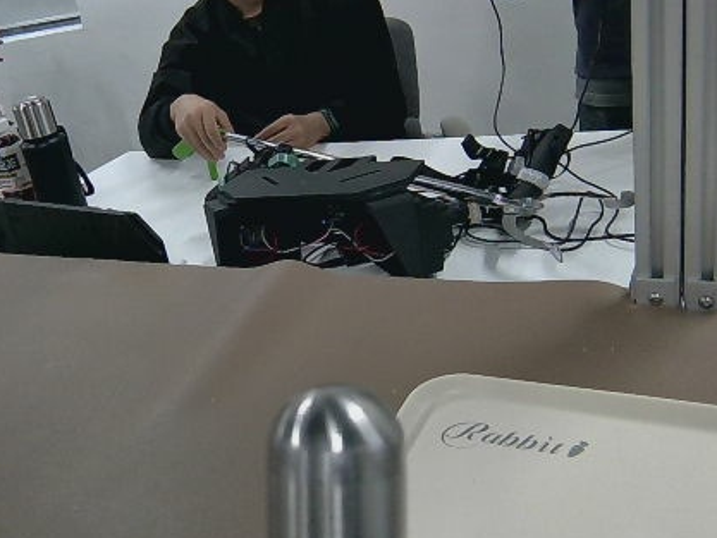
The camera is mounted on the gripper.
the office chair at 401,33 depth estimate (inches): 73.9
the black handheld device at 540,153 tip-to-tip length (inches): 4.3
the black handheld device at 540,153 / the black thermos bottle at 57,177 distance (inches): 28.5
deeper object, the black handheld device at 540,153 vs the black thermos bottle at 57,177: black thermos bottle
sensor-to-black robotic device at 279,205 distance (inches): 37.7
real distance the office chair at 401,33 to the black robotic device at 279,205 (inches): 42.5
